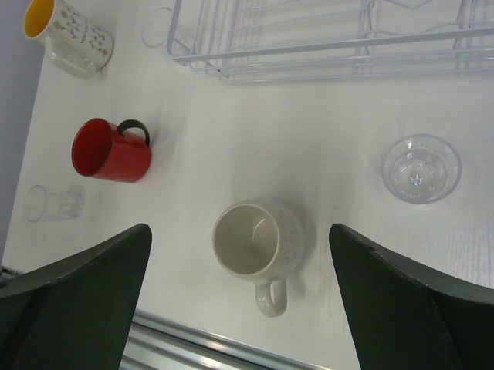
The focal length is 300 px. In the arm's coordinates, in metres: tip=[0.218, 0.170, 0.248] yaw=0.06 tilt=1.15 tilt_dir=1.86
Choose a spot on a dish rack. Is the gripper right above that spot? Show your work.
Dish rack: pixel (242, 42)
Going straight down, the gripper lands at: (331, 244)
Gap right in the image ≈ -0.110 m
Gap up in the image ≈ 0.303 m
Image right, in the arm's axes = (cos(yaw), sin(yaw)) = (cos(0.06), sin(0.06)) = (0.998, 0.060)
Image up, in the arm's axes = (-sin(yaw), cos(yaw)) = (-0.060, 0.998)
Move = gap right · image right + gap up · image up = -0.110 · (0.998, 0.060) + 0.303 · (-0.060, 0.998) = (-0.128, 0.296) m
Goal = tip + move = (0.218, 0.170) + (-0.128, 0.296) = (0.090, 0.466) m
Length of the move = √((-0.128)² + 0.296²) = 0.322 m
Lined up (within 0.02 m)? 0.322 ≥ 0.02, so no
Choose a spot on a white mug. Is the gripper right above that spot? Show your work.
White mug: pixel (258, 235)
Going straight down, the gripper lands at: (331, 244)
Gap right in the image ≈ -0.087 m
Gap up in the image ≈ 0.012 m
Image right, in the arm's axes = (cos(yaw), sin(yaw)) = (cos(0.06), sin(0.06)) = (0.998, 0.060)
Image up, in the arm's axes = (-sin(yaw), cos(yaw)) = (-0.060, 0.998)
Move = gap right · image right + gap up · image up = -0.087 · (0.998, 0.060) + 0.012 · (-0.060, 0.998) = (-0.088, 0.007) m
Goal = tip + move = (0.218, 0.170) + (-0.088, 0.007) = (0.130, 0.177) m
Length of the move = √((-0.088)² + 0.007²) = 0.088 m
Lined up (within 0.02 m)? 0.088 ≥ 0.02, so no
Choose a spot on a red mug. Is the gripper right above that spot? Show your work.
Red mug: pixel (95, 146)
Going straight down, the gripper lands at: (331, 244)
Gap right in the image ≈ -0.348 m
Gap up in the image ≈ 0.156 m
Image right, in the arm's axes = (cos(yaw), sin(yaw)) = (cos(0.06), sin(0.06)) = (0.998, 0.060)
Image up, in the arm's axes = (-sin(yaw), cos(yaw)) = (-0.060, 0.998)
Move = gap right · image right + gap up · image up = -0.348 · (0.998, 0.060) + 0.156 · (-0.060, 0.998) = (-0.357, 0.135) m
Goal = tip + move = (0.218, 0.170) + (-0.357, 0.135) = (-0.139, 0.305) m
Length of the move = √((-0.357)² + 0.135²) = 0.382 m
Lined up (within 0.02 m)? 0.382 ≥ 0.02, so no
